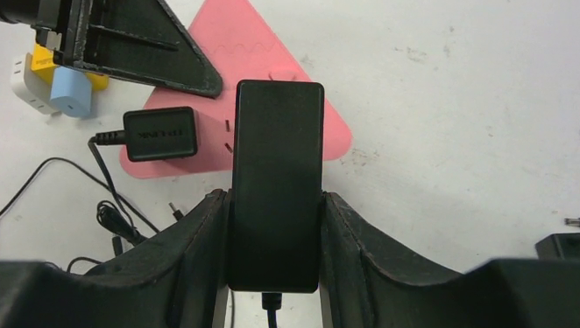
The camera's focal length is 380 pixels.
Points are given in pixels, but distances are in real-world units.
What is the direct line distance between the spot at (524, 214) and the spot at (30, 321)?
Answer: approx. 374 millimeters
Give the depth of the spot at (30, 321) relative to the camera.
Answer: approx. 34 millimeters
Does the spot at (524, 214) or the spot at (31, 91) sit farther from the camera?
Answer: the spot at (31, 91)
